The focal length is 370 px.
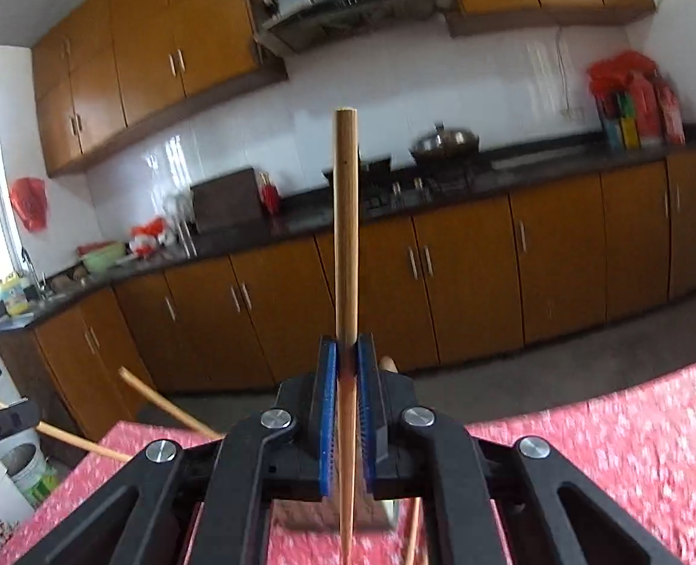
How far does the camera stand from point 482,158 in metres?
1.74

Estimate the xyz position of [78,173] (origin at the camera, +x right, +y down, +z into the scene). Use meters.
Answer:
(-1.892, -0.720, 2.020)

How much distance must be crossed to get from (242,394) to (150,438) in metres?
1.29

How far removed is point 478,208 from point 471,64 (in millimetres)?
893

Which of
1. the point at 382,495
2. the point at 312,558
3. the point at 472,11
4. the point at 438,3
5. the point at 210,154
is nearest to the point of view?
the point at 382,495

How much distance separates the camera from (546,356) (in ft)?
4.74

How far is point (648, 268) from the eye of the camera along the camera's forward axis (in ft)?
4.14

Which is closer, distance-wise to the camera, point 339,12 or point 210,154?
point 339,12

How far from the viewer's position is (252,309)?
1.58 meters

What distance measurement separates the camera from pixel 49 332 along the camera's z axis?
1.24 m

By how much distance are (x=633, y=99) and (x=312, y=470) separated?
200.5cm

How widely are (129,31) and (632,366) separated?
9.344ft

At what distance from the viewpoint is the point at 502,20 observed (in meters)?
1.32

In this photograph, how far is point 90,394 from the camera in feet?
4.59

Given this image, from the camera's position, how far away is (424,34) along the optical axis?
1.57 meters

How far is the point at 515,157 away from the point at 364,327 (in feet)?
3.79

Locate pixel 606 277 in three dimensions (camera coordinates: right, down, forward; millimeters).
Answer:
(1102, -1, 1316)

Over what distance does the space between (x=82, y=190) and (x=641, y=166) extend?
3.23 meters

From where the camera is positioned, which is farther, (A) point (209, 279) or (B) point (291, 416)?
(A) point (209, 279)

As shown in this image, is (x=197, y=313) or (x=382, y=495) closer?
(x=382, y=495)

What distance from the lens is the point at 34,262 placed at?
63.75 inches

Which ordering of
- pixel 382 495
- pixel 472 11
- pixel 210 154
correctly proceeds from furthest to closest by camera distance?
pixel 210 154, pixel 472 11, pixel 382 495

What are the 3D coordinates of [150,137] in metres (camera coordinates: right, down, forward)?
(-1.241, -0.886, 1.966)
